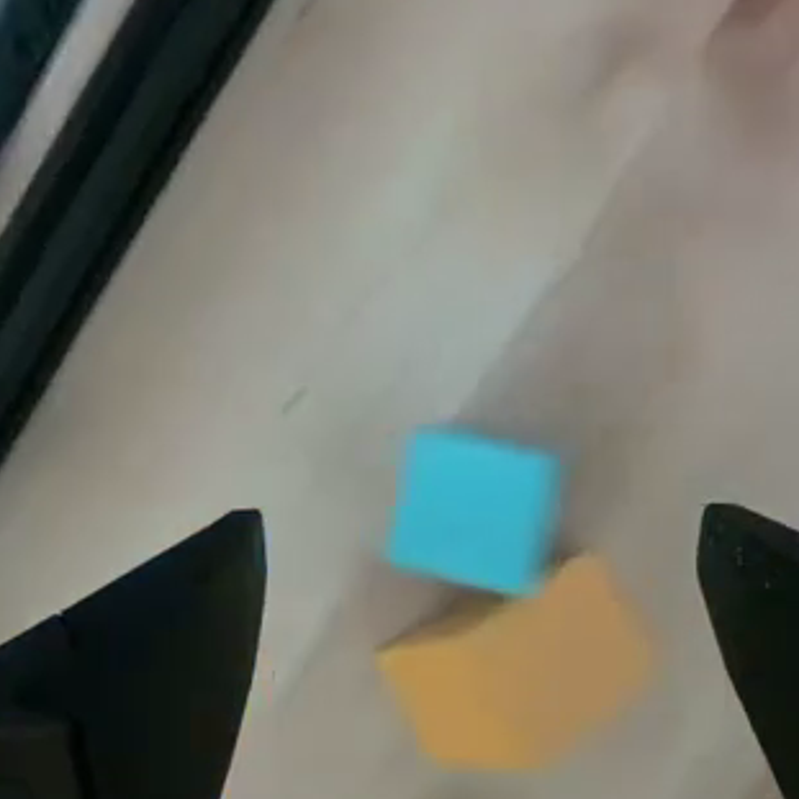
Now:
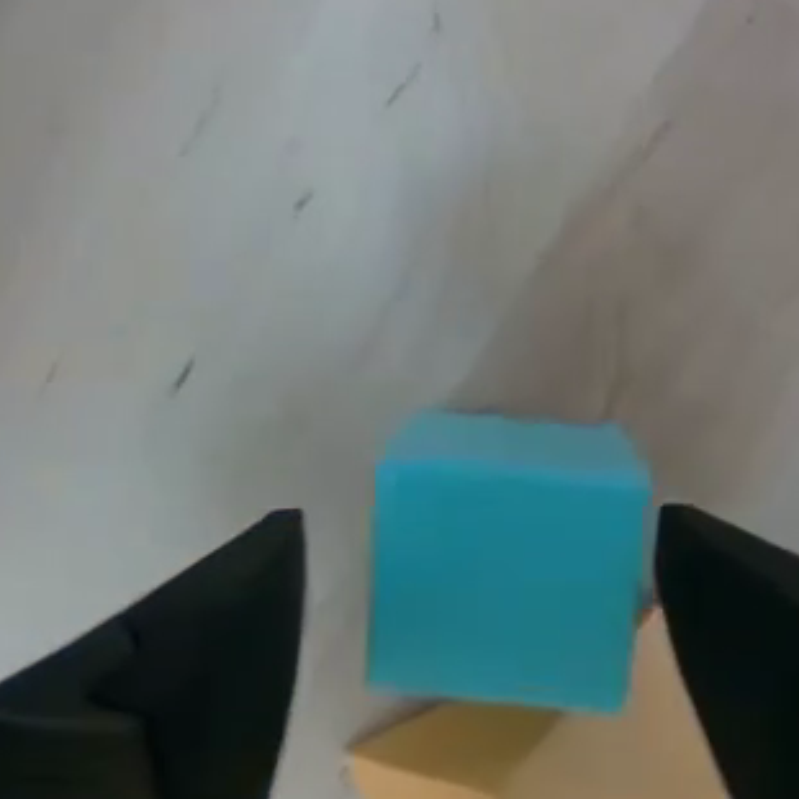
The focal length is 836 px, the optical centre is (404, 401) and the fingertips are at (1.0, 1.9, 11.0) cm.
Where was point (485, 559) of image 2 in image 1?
[459, 496]
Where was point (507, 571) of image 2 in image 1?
[471, 503]
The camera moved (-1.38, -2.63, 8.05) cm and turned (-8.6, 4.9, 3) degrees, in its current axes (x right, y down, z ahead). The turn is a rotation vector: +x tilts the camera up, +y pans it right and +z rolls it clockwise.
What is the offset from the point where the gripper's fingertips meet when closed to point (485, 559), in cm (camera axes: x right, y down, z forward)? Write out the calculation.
Match in image 1: (459, 496)
Lens distortion: small
With the camera's turn undone = (459, 496) rotated by (8.6, -4.9, -3) degrees = (389, 369)
Shift in y = 369 - 559 = -190 px
Pixels from centre = 369 - 401 = -32 px
Depth = (focal length * move down - pixels from centre * move ahead) / shift = (836 * (-2.63) - (-32) * 8.05) / (-190) = (-2198.68 - (-257.6)) / (-190) = -1941.08 / (-190) = 10.2 cm
Right of the camera = (x - centre x) * depth / focal length = (485 - 404) * 10.2 / 836 = 1.0 cm
Down from the camera = (y - centre y) * depth / focal length = (559 - 401) * 10.2 / 836 = 1.9 cm
From the fingertips = (right, down, depth) - fingertips = (1.0, 1.9, 10.2) - (1.0, 1.9, 11.0) = (0.0, 0.0, -0.8) cm
Between the fingers? yes
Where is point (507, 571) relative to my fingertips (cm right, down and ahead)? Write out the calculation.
Match in image 1: (471, 503)
Lens distortion: small
With the camera's turn undone = (471, 503) rotated by (8.6, -4.9, -3) degrees = (401, 375)
Shift in y = 375 - 571 = -196 px
Pixels from centre = 375 - 401 = -26 px
Depth = (focal length * move down - pixels from centre * move ahead) / shift = (836 * (-2.63) - (-26) * 8.05) / (-196) = (-2198.68 - (-209.3)) / (-196) = -1989.38 / (-196) = 10.1 cm
Right of the camera = (x - centre x) * depth / focal length = (507 - 404) * 10.1 / 836 = 1.2 cm
Down from the camera = (y - centre y) * depth / focal length = (571 - 401) * 10.1 / 836 = 2.1 cm
From the fingertips = (right, down, depth) - fingertips = (1.2, 2.1, 10.1) - (1.0, 1.9, 11.0) = (0.2, 0.2, -0.9) cm
Between the fingers? yes
